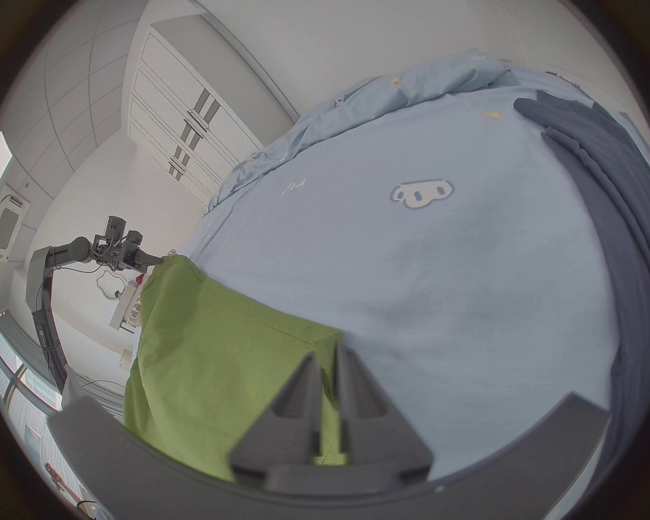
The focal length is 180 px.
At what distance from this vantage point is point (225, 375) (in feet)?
0.383

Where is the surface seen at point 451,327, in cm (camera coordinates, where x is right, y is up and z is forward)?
(6.3, -3.3, 7.1)

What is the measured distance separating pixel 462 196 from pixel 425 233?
45 mm

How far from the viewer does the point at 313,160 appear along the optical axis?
33.5cm

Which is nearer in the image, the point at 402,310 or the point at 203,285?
the point at 402,310

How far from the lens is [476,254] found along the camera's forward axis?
0.081 meters

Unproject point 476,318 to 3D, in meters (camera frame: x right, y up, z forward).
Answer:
(0.074, -0.028, 0.066)

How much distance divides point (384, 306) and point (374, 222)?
73 millimetres

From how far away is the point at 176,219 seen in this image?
200.3 centimetres

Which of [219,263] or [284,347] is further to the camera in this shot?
[219,263]

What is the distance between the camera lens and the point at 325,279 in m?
0.135

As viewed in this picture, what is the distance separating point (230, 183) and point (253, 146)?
577 millimetres

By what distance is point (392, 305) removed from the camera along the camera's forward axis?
0.095 m

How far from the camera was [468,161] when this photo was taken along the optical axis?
11.7 centimetres

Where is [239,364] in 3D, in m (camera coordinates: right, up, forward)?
(-0.067, -0.082, 0.118)

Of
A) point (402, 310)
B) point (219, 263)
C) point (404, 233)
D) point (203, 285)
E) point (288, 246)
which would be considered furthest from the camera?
point (219, 263)

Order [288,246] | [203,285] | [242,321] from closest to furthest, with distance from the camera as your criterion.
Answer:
[242,321] < [288,246] < [203,285]

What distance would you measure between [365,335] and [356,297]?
26mm

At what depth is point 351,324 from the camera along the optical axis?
102 mm

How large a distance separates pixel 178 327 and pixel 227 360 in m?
0.137

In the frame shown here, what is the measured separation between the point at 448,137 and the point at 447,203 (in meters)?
0.121

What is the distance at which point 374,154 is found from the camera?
21.1cm

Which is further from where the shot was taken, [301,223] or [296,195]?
[296,195]
